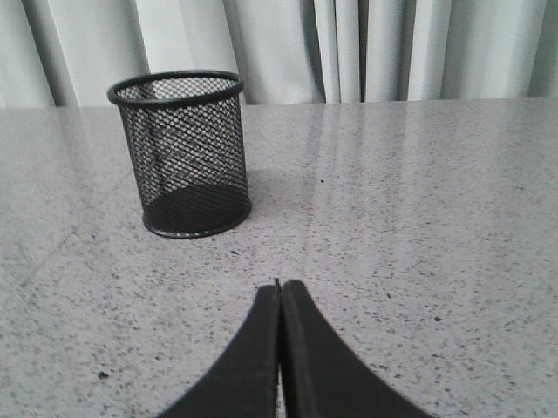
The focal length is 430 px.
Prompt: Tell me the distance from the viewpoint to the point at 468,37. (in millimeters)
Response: It's 565 mm away.

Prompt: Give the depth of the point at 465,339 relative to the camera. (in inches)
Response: I'd say 8.0 in.

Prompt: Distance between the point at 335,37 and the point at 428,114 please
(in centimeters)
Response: It's about 15.8 cm.

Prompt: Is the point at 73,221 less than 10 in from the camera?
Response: no

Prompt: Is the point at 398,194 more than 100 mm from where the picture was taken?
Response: yes

